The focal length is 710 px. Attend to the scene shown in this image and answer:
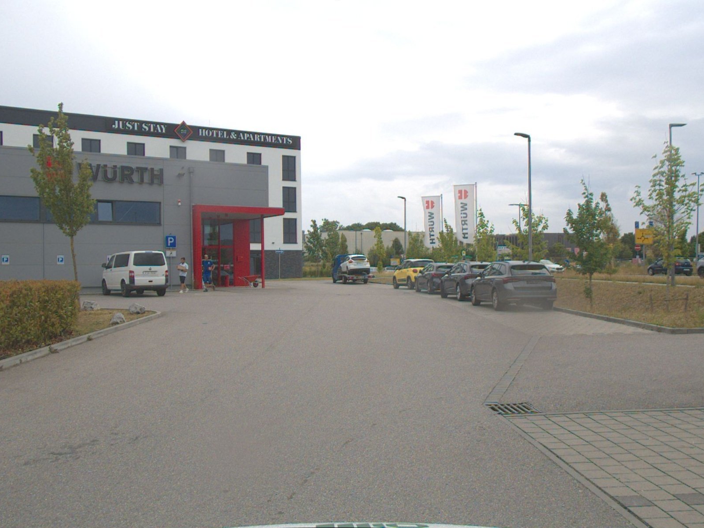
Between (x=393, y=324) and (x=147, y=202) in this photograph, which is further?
(x=147, y=202)

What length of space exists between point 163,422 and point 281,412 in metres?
1.19

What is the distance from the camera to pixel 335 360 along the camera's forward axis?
11.1 m

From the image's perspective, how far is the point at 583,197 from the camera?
3153 cm

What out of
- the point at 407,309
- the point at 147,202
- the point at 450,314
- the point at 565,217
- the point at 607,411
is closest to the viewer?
the point at 607,411

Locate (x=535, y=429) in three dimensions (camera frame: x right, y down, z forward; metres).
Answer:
(1.70, 1.46, 6.65)

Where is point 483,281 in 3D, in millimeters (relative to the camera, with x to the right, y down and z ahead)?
(4319, 539, 23439)

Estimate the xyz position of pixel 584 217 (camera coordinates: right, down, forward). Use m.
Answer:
(10.03, -1.93, 30.87)

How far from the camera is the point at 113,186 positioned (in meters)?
36.1

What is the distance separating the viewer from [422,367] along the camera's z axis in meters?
10.2

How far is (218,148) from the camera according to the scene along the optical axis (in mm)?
71148

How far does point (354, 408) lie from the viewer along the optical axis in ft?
24.3

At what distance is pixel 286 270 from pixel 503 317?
57.1 metres

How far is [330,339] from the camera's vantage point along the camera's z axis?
13915 mm

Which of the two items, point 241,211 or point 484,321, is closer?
point 484,321

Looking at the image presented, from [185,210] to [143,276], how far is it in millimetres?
7742

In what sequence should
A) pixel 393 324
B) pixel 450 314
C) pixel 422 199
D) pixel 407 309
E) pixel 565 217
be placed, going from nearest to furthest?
pixel 393 324, pixel 450 314, pixel 407 309, pixel 565 217, pixel 422 199

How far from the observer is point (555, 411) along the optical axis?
7346 millimetres

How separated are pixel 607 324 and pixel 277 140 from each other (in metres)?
61.2

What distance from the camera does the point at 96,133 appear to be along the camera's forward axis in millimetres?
64457

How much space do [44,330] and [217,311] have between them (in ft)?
32.8

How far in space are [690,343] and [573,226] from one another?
19286 mm
